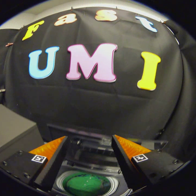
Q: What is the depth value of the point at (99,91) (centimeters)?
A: 72.7 cm
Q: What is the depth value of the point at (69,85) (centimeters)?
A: 74.4 cm
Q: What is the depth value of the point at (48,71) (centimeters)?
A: 73.3 cm
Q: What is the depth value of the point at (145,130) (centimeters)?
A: 78.0 cm
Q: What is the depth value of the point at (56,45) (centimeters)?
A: 65.6 cm
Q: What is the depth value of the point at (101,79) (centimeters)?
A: 69.8 cm
